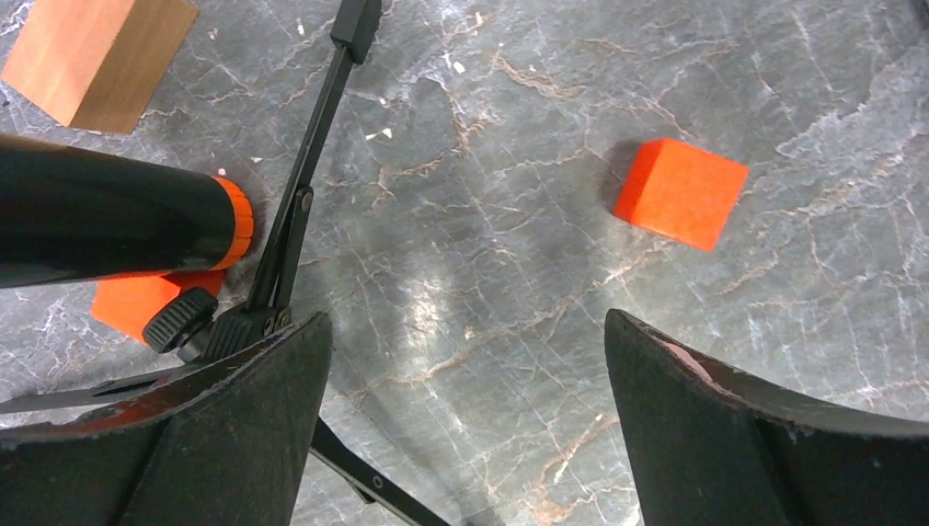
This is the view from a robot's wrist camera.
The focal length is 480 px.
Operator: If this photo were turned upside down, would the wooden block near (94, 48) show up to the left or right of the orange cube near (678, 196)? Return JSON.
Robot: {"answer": "right"}
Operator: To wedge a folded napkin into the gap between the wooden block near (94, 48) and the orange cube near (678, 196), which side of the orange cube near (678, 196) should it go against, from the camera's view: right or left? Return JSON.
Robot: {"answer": "left"}
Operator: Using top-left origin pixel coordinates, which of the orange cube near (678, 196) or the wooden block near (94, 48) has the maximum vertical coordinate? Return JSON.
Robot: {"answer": "the orange cube"}
